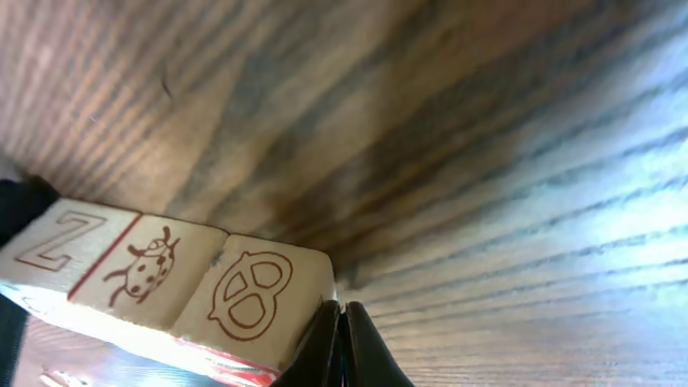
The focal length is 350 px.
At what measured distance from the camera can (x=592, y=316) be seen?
0.081 metres

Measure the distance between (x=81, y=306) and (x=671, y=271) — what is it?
0.132 metres

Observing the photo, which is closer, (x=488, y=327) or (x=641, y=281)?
(x=641, y=281)

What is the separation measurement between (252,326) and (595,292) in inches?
3.04

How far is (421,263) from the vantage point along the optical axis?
0.085 meters

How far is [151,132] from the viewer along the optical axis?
0.260ft

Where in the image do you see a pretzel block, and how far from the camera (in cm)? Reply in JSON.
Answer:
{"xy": [253, 296], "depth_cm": 8.7}

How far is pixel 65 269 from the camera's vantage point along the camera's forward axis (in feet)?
0.311

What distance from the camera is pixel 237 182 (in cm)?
8.3

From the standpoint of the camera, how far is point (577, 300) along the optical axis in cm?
7.8

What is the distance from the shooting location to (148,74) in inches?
2.64

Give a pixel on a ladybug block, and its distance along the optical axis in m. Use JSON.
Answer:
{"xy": [145, 268], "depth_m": 0.095}

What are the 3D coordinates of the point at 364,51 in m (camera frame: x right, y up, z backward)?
(0.004, 0.021, -0.052)

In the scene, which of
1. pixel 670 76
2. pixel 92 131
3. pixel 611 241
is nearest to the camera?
pixel 670 76

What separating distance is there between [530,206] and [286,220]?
0.179ft

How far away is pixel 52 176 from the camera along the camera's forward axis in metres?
0.107

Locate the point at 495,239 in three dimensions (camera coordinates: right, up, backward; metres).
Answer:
(0.032, -0.010, -0.072)

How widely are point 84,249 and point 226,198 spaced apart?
47 millimetres

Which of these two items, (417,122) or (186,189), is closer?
(417,122)
